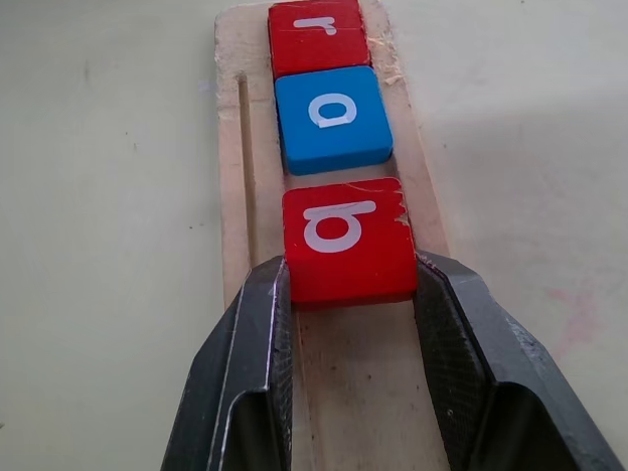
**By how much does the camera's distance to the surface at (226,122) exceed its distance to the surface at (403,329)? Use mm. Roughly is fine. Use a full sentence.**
Taking the surface at (403,329) as the reference, the surface at (226,122) is farther away by 21 mm.

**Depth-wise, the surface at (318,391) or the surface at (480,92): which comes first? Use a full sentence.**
Weighing the surface at (318,391) against the surface at (480,92) for camera distance, the nearer is the surface at (318,391).

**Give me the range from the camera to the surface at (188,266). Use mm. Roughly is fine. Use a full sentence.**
The camera sees the surface at (188,266) at a depth of 111 mm.

